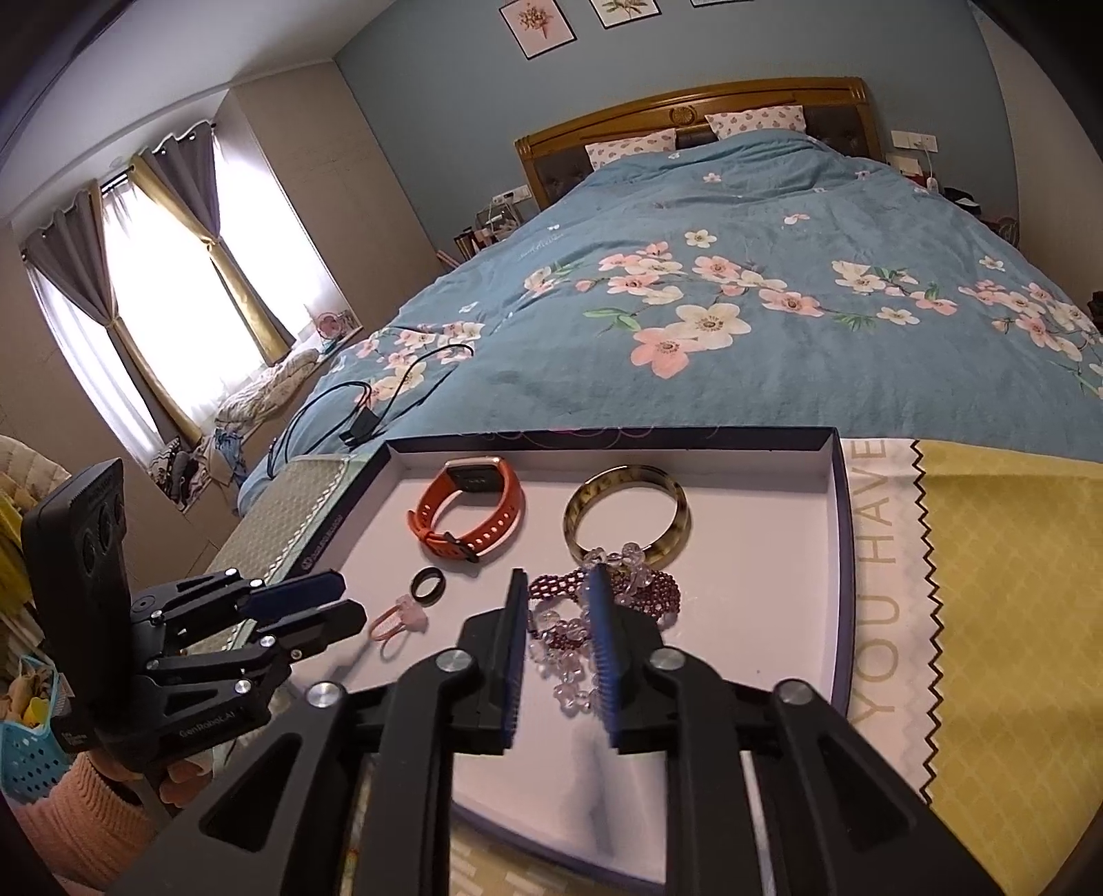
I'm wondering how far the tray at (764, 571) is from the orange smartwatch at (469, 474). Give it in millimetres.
Roughly 173 mm.

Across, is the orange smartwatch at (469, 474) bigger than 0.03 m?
yes

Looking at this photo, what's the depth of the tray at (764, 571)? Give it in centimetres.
Looks like 16.1 cm.

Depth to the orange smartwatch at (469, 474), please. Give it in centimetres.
The camera is 25.3 cm from the orange smartwatch at (469, 474).

